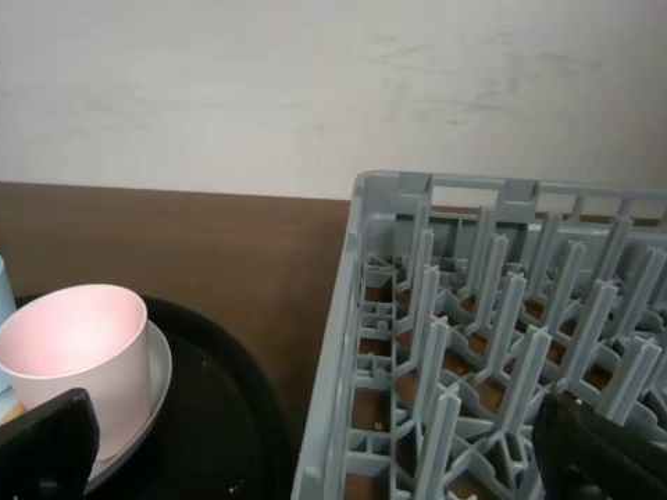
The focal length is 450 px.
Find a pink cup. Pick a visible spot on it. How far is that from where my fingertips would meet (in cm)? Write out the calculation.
Where the fingertips would meet: at (307, 415), depth: about 9.5 cm
Pink cup: at (70, 345), depth: about 27.6 cm
Ahead = object depth - fingertip depth = 27.6 - 9.5 = 18.1 cm
Right of the fingertips: about -14.7 cm
Down from the fingertips: about 2.4 cm
Distance = sqrt(ahead^2 + right^2 + down^2) = sqrt(18.1^2 + (-14.7)^2 + 2.4^2) = 23.4 cm
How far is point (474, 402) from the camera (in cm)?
29.0
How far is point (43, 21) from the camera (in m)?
0.564
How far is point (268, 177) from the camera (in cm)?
62.3
